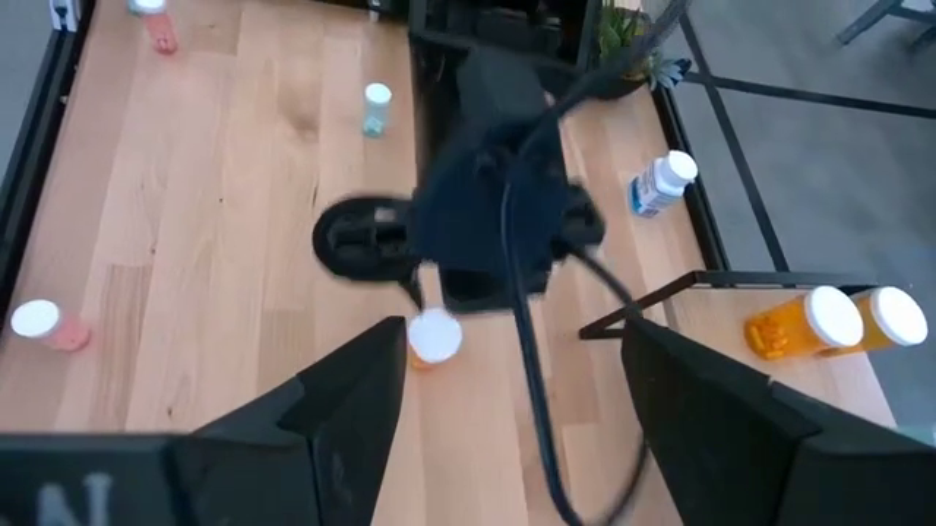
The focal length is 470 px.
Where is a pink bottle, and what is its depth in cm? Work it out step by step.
Pixel: (40, 322)
Edges: (14, 310), (88, 340)
Apparent size = √((88 - 14)² + (340 - 310)²) = 80 px
Real size ≈ 5.8 cm
Distance from the camera = focal length × real size / apparent size = 470 × 5.8 / 80 = 34.1 cm
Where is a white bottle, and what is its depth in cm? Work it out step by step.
Pixel: (658, 187)
Edges: (633, 210), (690, 158)
Apparent size = √((690 - 633)² + (210 - 158)²) = 77 px
Real size ≈ 9.0 cm
Distance from the camera = focal length × real size / apparent size = 470 × 9.0 / 77 = 54.9 cm
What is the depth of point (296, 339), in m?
0.432
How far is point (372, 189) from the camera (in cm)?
51.8
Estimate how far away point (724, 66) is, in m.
2.369
